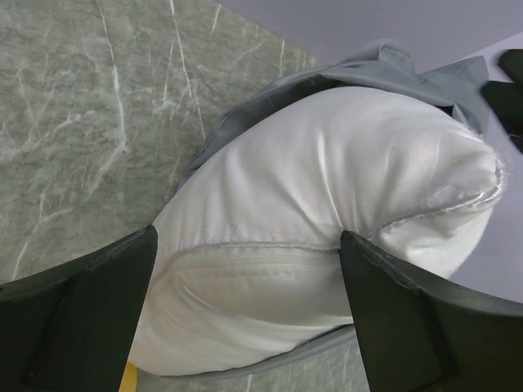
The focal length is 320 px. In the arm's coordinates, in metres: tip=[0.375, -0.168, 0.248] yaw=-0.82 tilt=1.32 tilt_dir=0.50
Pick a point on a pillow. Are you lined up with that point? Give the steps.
Pillow: pixel (327, 171)
Spot straight below the gripper: (240, 237)
Gap right in the image ~ 0.022 m
Gap up in the image ~ 0.030 m
Image right, in the arm's axes = (cos(yaw), sin(yaw)) = (cos(-0.82), sin(-0.82)) = (0.682, -0.731)
Image up, in the arm's axes = (-sin(yaw), cos(yaw)) = (0.731, 0.682)
Move = gap right * image right + gap up * image up = 0.022 * (0.682, -0.731) + 0.030 * (0.731, 0.682) = (0.037, 0.004) m
New position = tip + move = (0.375, -0.168) + (0.037, 0.004) = (0.412, -0.164) m
Length of the move = sqrt(0.037**2 + 0.004**2) = 0.037 m
Lined up (within 0.02 m)? 0.037 >= 0.02, so no
